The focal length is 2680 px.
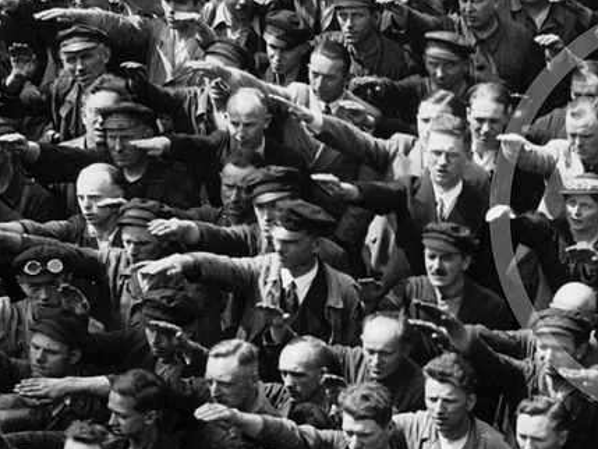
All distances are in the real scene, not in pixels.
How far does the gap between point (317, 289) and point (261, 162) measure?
1.35 metres

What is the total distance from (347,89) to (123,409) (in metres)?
3.71

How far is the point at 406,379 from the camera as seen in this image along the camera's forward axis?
17014 mm

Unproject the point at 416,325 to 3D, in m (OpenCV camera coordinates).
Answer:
(0.74, 0.64, 17.05)

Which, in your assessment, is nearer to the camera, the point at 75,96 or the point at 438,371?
the point at 438,371

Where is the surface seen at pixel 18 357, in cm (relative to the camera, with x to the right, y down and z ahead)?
(-186, 89, 1800)

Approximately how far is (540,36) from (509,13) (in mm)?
535

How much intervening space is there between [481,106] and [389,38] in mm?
1829

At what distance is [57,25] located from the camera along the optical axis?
20.7 metres

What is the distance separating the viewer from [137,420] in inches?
655

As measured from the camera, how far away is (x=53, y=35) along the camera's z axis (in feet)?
68.3

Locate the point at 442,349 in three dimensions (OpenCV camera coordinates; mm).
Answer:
(919, 801, 17156)

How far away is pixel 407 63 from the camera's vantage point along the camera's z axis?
19.9 m

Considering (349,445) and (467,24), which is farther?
(467,24)

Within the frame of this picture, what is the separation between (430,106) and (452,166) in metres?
0.58

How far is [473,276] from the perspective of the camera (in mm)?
18147

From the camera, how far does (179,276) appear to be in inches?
697

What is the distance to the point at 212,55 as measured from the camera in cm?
1950

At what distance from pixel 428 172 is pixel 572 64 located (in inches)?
65.7

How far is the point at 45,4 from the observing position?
67.9 feet

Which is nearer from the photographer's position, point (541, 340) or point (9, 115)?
point (541, 340)
